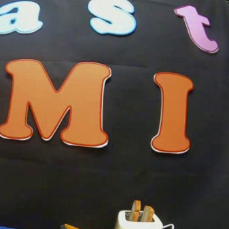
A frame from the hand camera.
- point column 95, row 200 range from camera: 26 inches
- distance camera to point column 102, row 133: 27 inches
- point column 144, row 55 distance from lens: 31 inches
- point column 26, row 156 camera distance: 25 inches
